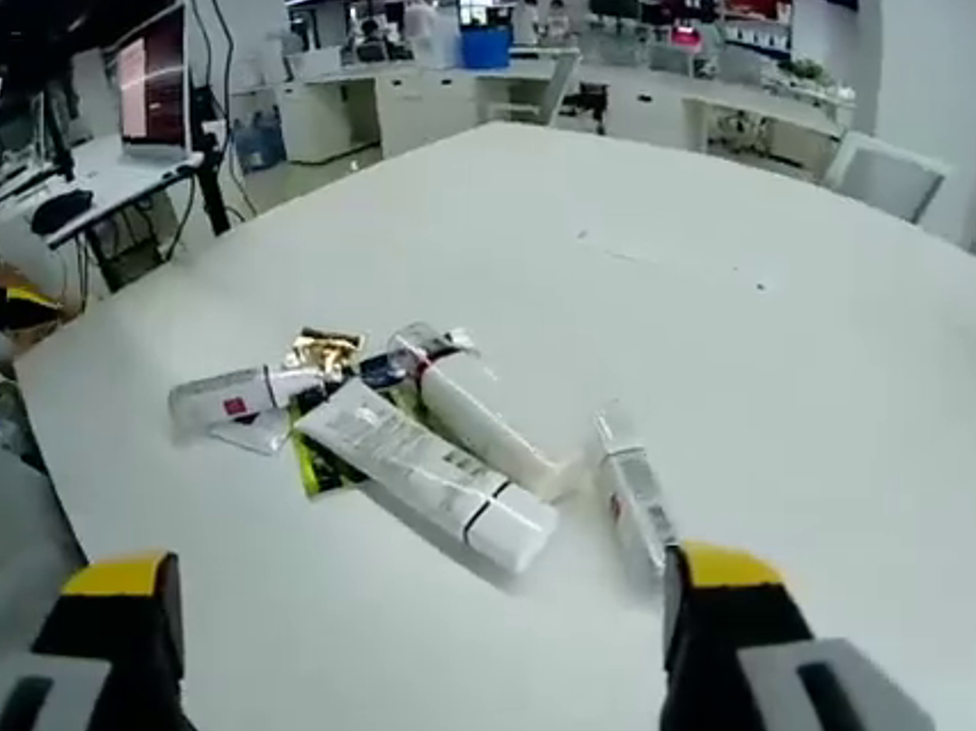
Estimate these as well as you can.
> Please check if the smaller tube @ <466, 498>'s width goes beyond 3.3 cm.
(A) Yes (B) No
A
